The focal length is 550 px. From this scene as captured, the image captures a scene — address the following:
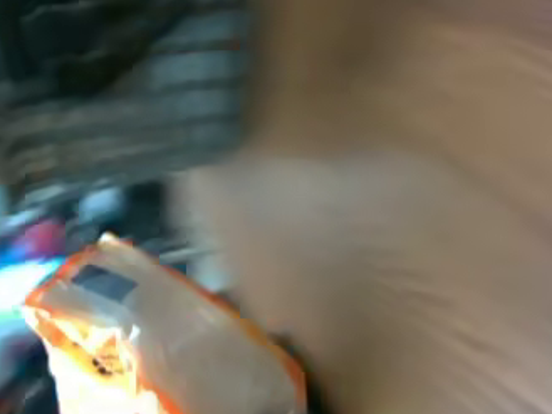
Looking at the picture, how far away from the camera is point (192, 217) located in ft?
2.772

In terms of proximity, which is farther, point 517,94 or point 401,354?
point 401,354

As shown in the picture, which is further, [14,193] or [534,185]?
[14,193]

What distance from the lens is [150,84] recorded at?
0.506 meters

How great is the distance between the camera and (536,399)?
0.984ft

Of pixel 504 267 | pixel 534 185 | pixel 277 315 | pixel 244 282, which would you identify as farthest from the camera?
pixel 244 282

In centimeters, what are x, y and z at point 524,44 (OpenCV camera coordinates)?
(12.4, -8.1, 28.7)

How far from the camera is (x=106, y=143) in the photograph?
0.515 m

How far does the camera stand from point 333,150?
0.456m

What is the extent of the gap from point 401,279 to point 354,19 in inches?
7.56

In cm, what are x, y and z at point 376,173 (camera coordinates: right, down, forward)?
(7.3, -2.4, 40.8)

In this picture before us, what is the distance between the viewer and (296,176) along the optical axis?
20.43 inches

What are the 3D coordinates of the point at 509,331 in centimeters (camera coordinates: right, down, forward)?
(13.1, 7.0, 31.2)

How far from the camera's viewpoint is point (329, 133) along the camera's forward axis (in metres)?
0.459

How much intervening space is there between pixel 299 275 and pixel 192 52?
236 mm

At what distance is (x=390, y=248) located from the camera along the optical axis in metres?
0.403

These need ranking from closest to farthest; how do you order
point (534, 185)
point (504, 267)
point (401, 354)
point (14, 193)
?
point (534, 185), point (504, 267), point (401, 354), point (14, 193)

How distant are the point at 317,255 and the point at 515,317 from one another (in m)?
0.215

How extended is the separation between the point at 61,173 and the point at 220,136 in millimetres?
166

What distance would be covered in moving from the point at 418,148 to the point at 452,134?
0.030 metres

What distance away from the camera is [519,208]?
29.9 centimetres

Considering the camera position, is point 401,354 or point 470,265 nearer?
point 470,265

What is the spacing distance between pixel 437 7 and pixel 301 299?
0.988ft
